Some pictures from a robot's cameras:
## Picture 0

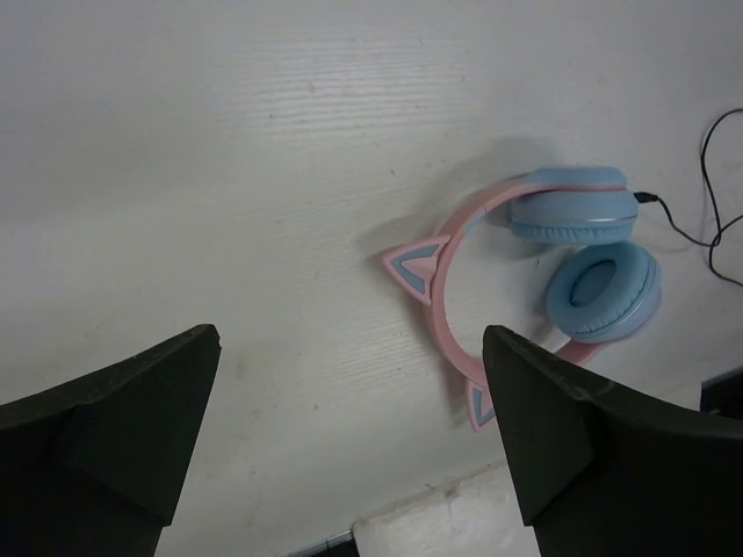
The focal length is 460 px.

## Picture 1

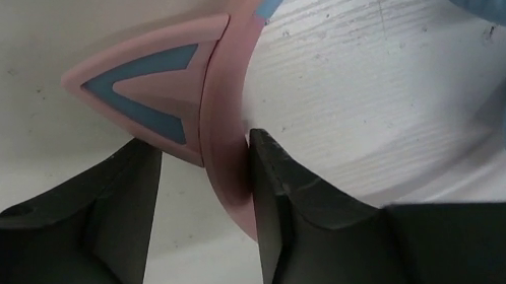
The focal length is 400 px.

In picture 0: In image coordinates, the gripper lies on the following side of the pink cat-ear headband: left.
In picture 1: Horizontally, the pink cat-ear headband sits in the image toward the left.
